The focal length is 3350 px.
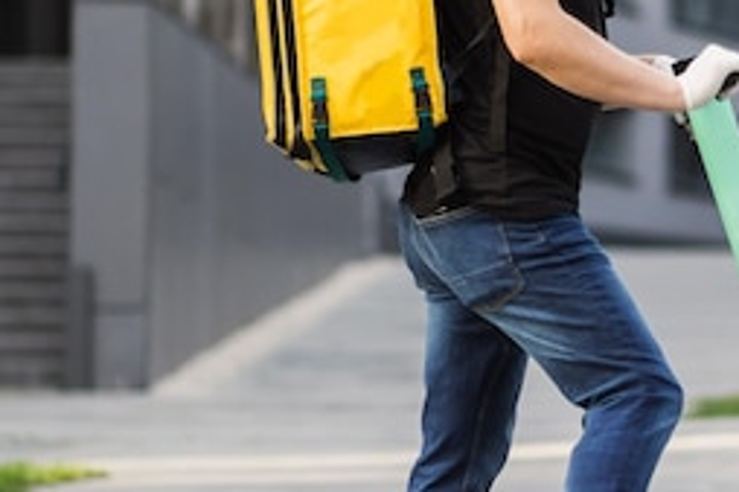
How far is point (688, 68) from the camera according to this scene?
20.3 ft

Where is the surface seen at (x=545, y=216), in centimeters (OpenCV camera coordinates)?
(32, -5, 613)

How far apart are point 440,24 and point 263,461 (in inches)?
395

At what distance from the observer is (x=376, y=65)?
6.04 meters

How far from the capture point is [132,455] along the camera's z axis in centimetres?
1655

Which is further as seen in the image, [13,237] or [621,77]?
[13,237]

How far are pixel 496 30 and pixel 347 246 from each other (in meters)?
29.2

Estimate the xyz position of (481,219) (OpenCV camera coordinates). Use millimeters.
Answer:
(205, -48, 6132)

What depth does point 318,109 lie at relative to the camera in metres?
6.03

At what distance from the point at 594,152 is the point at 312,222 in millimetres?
18358

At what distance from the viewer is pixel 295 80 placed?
6076 millimetres

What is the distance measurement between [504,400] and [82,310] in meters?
16.4

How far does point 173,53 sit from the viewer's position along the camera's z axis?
78.3 ft

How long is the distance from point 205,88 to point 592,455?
64.4 ft

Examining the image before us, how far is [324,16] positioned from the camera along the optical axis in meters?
6.03

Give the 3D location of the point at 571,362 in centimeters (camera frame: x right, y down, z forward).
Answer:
(37, 21, 611)

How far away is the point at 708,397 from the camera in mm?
21436

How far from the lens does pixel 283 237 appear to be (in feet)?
98.6

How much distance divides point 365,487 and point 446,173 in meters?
8.06
